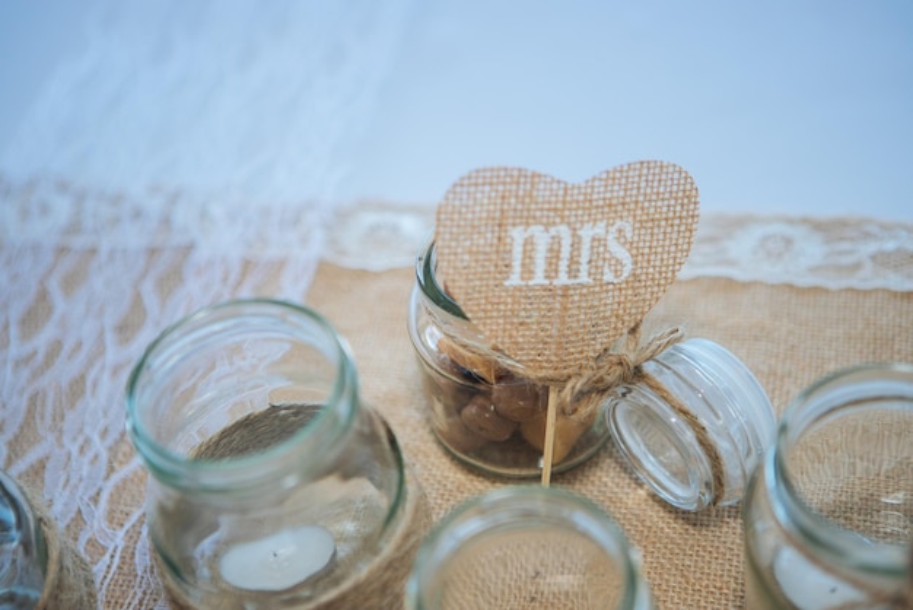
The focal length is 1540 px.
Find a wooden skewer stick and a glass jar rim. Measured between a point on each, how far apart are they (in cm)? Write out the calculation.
Wooden skewer stick: at (550, 434), depth ~ 52.5 cm
Glass jar rim: at (253, 461), depth ~ 44.0 cm
Offset in the image plane ~ 9.0 cm
Depth offset = 52.5 - 44.0 = 8.5 cm
Total distance = sqrt(offset in the image plane**2 + depth offset**2) = sqrt(9.0**2 + 8.5**2) = 12.4 cm
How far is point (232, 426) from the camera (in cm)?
51.3
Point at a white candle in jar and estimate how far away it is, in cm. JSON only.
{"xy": [279, 559], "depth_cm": 48.2}
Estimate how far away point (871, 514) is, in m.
0.523
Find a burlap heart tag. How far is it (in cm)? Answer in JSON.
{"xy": [563, 257], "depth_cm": 51.5}
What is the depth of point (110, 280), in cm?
65.0
